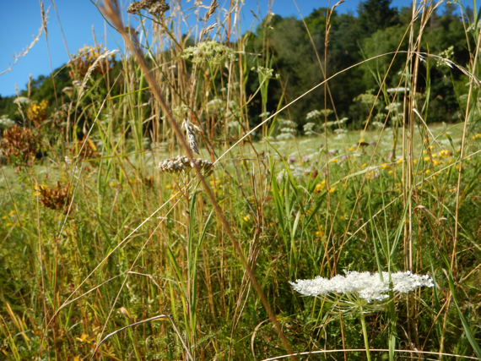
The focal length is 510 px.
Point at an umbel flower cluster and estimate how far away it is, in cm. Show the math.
Position in the image: (364, 285)
Edges: (293, 287), (433, 283)
Size in the image = sqrt((433 - 293)**2 + (287 - 283)**2) = 140 px
Real size ~ 8.0 cm
Depth = focal length * real size / size in the image = 510 * 8.0 / 140 = 29.1 cm
